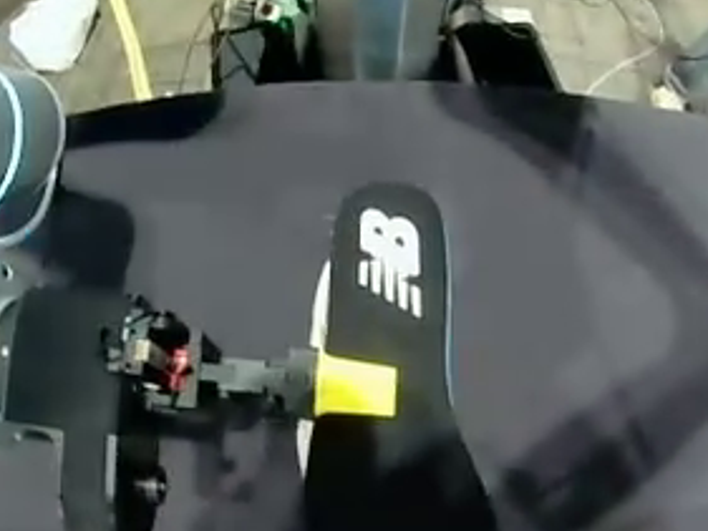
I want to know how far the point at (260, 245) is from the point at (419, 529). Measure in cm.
It comes to 36.9 cm.
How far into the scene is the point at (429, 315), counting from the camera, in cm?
Roughly 25.1 cm.
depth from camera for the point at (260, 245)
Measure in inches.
21.1 in, roughly.
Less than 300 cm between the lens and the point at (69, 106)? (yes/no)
Yes.
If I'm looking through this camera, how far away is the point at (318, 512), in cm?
21.6 cm from the camera.
